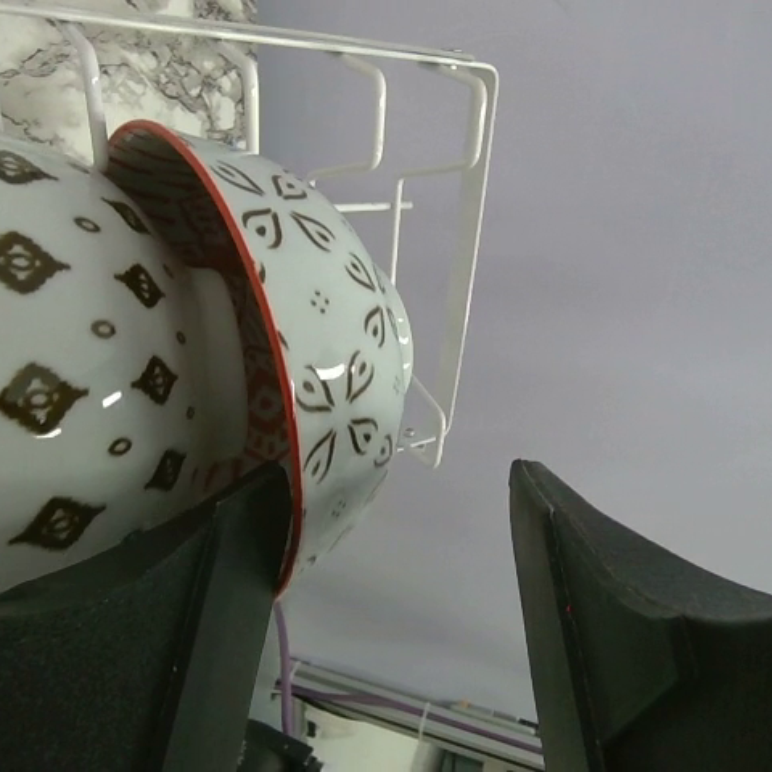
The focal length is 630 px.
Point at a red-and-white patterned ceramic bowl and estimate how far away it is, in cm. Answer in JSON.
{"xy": [328, 362], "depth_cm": 13.0}
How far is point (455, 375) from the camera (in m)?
0.272
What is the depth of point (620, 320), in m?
0.496
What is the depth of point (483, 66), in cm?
21.6
